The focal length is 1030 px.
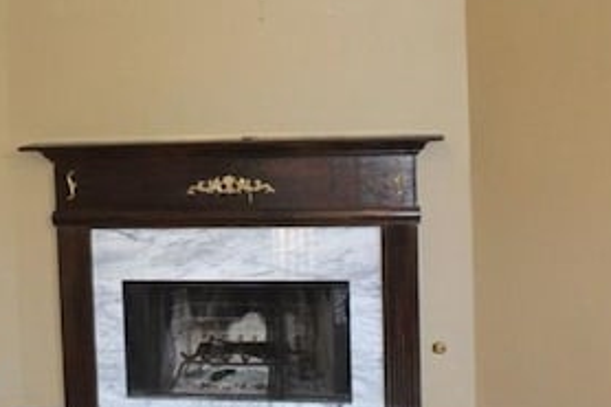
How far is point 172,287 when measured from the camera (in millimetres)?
4796

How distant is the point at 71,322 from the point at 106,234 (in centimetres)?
45

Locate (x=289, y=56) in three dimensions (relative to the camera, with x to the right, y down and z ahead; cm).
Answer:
(-7, -66, 461)

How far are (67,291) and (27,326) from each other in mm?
293

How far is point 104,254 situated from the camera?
4748mm

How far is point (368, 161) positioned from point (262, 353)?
1.04 meters

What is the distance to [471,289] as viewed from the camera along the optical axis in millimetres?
4675

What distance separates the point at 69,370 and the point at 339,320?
1277 mm

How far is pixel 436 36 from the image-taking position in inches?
180

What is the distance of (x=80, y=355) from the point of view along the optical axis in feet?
15.7

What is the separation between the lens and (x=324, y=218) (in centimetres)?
459

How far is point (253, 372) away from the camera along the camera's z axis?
4.86 m

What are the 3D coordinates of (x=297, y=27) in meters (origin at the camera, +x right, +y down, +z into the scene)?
(-0.03, -0.78, 4.59)

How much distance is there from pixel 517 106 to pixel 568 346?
99 cm

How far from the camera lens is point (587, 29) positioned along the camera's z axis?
4.17m

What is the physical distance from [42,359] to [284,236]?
1.31 meters

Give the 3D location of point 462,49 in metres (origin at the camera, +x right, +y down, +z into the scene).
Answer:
(0.67, -0.67, 4.57)

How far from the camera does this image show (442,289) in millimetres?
4681
